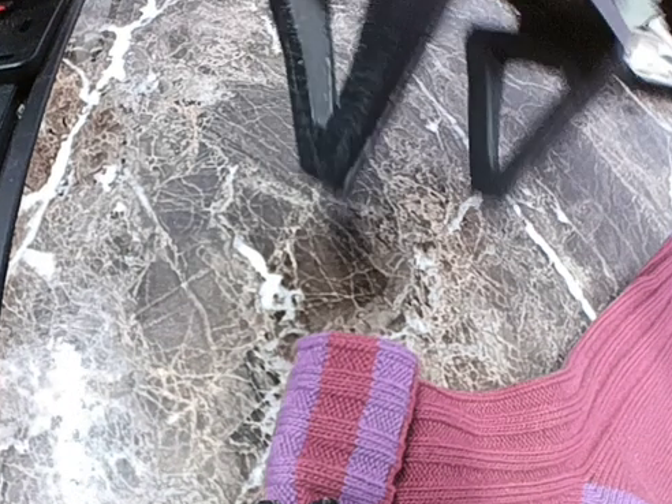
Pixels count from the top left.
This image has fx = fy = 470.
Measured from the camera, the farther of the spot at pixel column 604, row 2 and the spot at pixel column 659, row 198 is the spot at pixel column 659, row 198.
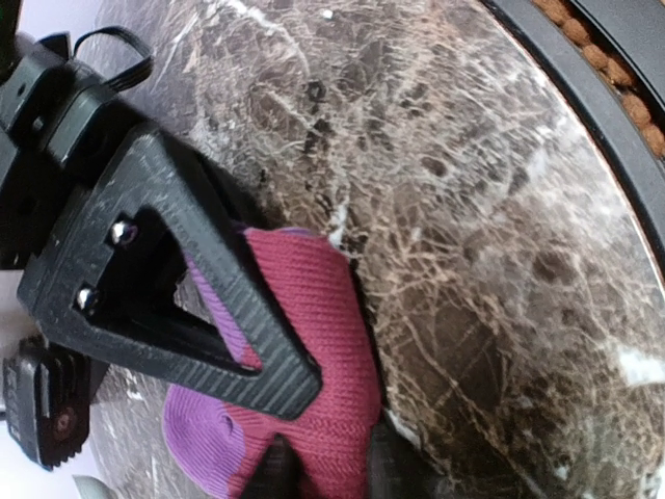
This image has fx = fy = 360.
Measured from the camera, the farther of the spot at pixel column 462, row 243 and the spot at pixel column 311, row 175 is the spot at pixel column 311, row 175.
